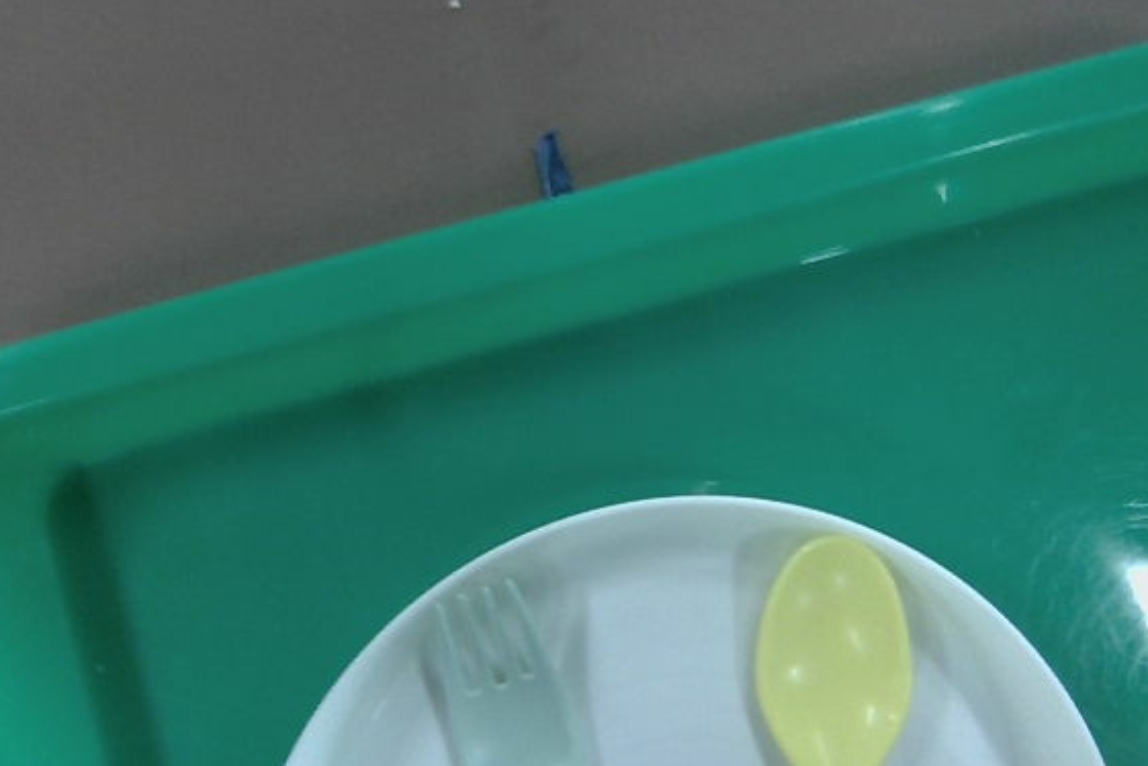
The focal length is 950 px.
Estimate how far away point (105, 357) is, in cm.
18.7
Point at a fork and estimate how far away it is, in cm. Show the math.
Pixel: (514, 736)
Edges: (449, 740), (567, 705)
Span in pixels = √((567 − 449)² + (740 − 705)²) = 123 px
Real span ≈ 2.7 cm
Distance from the camera = focal length × real span ÷ span in pixels = 950 × 2.7 ÷ 123 = 20.9 cm
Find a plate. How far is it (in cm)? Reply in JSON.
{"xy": [645, 592], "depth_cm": 21.8}
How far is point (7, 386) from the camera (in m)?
0.186
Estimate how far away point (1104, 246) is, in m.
0.231
